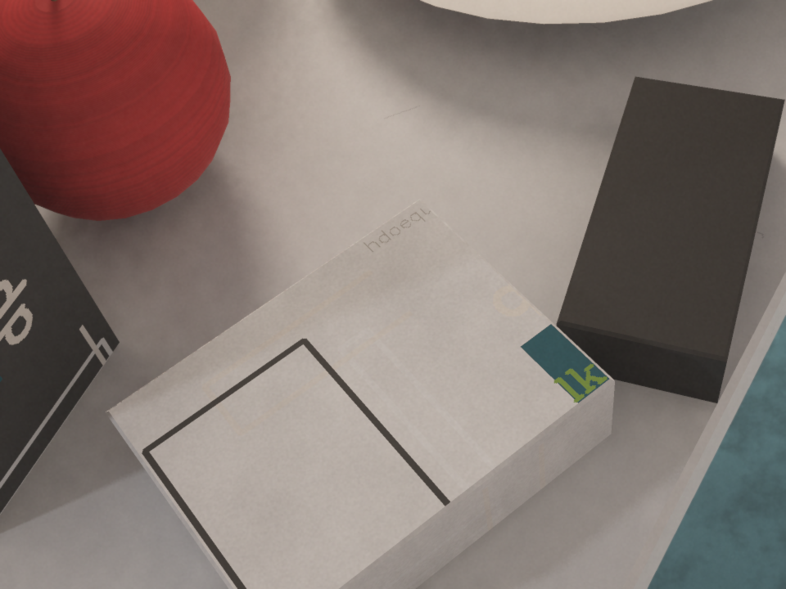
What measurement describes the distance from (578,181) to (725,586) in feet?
2.416

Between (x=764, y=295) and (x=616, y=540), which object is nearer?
(x=616, y=540)

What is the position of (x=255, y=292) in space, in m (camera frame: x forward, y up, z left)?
(0.304, 0.001, 0.037)

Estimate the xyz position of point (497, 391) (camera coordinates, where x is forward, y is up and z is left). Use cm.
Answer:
(24.7, -2.1, -2.3)

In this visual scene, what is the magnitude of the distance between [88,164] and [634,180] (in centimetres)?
13.6

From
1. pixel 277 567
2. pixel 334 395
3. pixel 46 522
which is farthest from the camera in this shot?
pixel 46 522

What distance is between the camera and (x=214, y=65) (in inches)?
11.66

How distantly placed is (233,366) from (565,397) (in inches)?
2.97

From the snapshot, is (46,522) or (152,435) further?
(46,522)

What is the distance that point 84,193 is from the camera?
0.289 meters

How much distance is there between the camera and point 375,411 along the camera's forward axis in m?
0.248

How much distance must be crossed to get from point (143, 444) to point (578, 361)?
9.8cm

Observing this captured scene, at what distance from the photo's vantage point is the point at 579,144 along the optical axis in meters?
0.318

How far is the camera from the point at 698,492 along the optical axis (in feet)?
3.290

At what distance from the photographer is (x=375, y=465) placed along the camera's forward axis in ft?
0.789

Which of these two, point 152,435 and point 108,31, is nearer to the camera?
point 152,435

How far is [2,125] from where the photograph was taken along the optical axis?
0.919 feet

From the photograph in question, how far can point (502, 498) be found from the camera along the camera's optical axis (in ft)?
0.816

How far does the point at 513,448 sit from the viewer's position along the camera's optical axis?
0.783ft

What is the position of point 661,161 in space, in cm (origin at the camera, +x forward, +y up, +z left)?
(28.5, 3.4, -6.8)

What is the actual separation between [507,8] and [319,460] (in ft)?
0.506

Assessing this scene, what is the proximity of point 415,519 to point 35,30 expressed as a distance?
5.94 inches

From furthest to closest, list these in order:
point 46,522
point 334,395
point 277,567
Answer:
point 46,522
point 334,395
point 277,567
